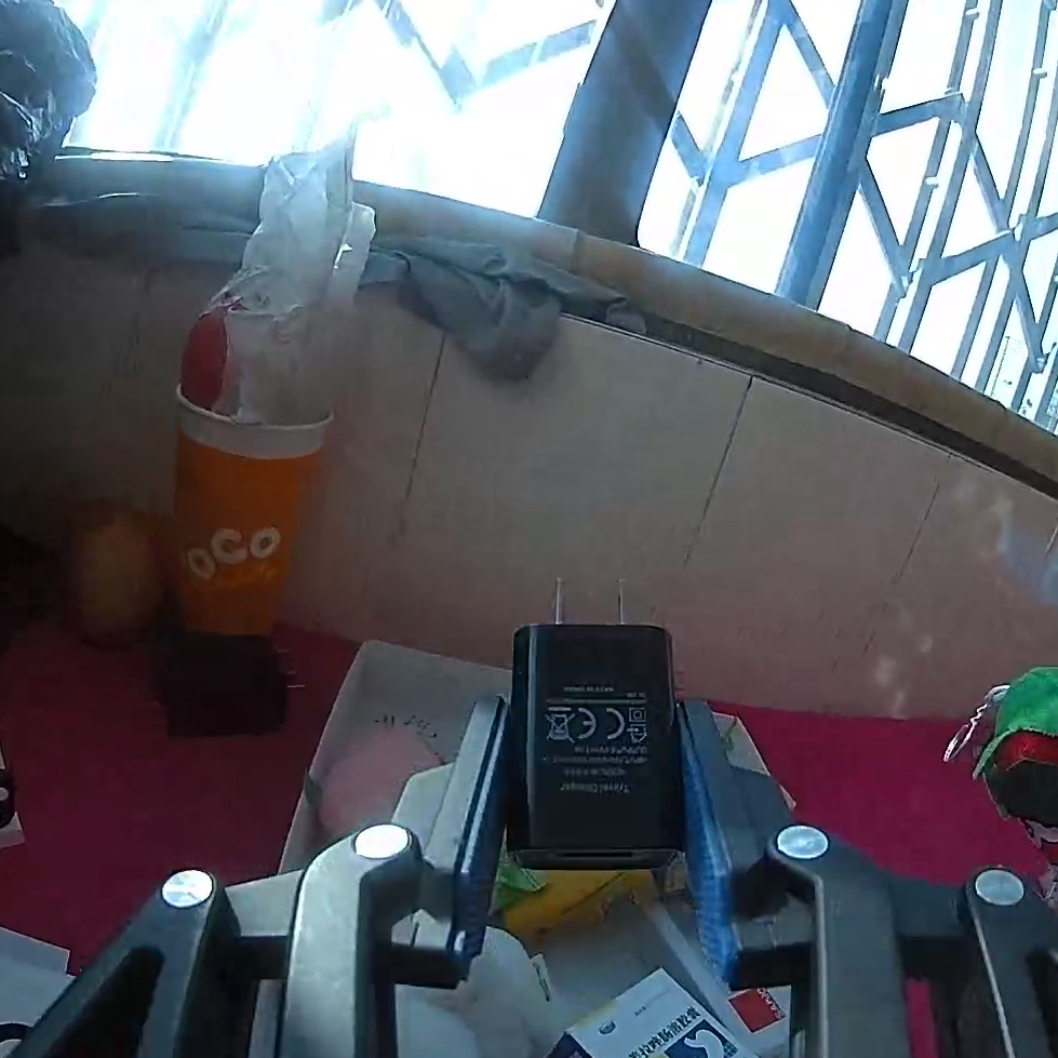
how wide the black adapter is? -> 27 mm
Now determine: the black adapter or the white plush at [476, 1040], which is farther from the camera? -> the white plush
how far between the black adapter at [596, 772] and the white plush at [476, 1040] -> 155 mm
